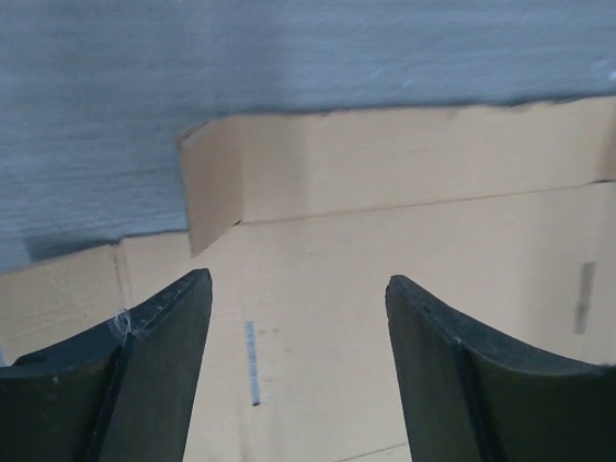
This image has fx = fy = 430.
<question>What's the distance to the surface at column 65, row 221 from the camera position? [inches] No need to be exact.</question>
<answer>Approx. 8 in.</answer>
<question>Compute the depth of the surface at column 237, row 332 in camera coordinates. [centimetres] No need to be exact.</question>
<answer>Approx. 25 cm.</answer>
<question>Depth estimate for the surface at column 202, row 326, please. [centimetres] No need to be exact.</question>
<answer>Approx. 14 cm.</answer>
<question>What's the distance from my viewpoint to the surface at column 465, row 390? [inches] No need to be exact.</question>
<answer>Approx. 3 in.</answer>
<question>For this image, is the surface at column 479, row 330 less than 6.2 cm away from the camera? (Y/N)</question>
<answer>N.</answer>
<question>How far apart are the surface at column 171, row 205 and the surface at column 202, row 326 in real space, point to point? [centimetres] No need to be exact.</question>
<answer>Approx. 11 cm.</answer>
